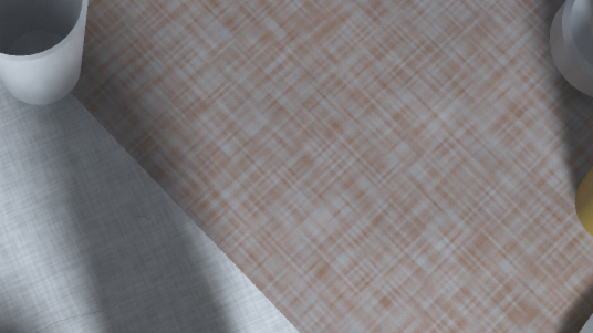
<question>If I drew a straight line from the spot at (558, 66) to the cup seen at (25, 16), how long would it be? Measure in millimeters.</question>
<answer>336</answer>
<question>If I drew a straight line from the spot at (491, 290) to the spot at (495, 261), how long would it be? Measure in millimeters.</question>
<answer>18</answer>
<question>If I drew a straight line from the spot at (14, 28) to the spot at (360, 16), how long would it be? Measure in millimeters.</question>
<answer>219</answer>
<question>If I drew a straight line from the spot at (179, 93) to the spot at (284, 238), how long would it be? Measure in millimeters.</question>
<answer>113</answer>
